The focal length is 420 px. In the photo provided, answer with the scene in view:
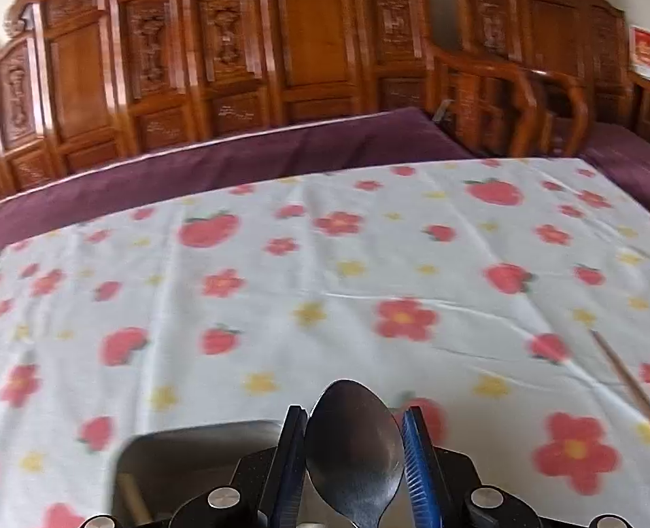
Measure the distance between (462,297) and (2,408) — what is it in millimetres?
466

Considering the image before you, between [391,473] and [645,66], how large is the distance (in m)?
1.802

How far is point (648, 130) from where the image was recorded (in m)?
1.101

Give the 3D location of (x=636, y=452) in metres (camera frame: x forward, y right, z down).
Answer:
(0.224, 0.232, 0.134)

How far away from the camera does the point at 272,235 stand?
1.579 ft

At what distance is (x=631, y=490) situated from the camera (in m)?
0.202

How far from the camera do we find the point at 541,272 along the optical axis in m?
0.397

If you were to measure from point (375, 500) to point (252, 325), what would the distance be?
274 millimetres

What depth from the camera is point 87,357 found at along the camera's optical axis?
0.351 meters

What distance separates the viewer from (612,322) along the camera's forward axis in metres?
0.332

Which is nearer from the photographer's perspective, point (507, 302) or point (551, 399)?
point (551, 399)

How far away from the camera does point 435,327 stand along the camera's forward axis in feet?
1.144

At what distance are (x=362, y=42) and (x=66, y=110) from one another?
0.901 metres

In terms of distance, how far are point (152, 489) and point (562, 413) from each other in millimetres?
301

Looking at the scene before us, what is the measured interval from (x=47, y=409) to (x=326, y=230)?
35.3 cm

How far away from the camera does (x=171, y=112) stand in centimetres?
110.6

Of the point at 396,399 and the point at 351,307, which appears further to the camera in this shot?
the point at 351,307

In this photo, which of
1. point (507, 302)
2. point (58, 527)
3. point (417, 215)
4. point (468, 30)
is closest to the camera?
point (58, 527)

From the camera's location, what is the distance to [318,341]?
0.346 meters

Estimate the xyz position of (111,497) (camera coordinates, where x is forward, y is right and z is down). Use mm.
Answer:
(189, -125, 127)

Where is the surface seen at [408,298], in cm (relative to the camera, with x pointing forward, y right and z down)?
(38.0, 7.7, 3.2)

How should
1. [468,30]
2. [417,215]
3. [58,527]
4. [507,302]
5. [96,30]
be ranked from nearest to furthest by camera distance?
[58,527], [507,302], [417,215], [96,30], [468,30]
